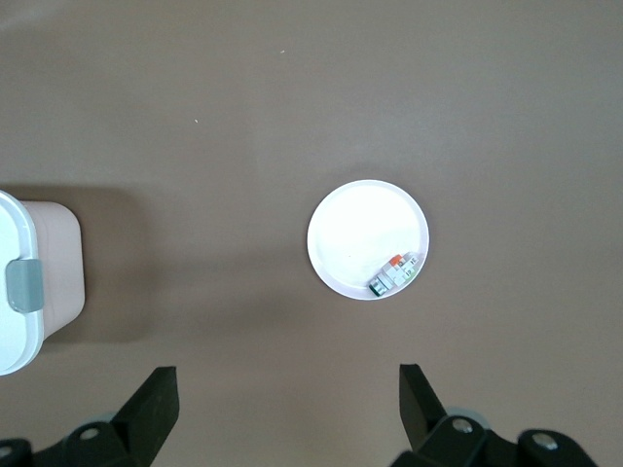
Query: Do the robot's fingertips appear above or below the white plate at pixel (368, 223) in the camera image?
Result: Below.
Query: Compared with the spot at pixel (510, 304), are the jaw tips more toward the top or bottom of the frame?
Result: Bottom.
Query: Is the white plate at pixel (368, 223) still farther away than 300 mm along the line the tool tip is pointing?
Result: Yep.
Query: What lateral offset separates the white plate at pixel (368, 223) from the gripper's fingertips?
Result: 100 mm right.
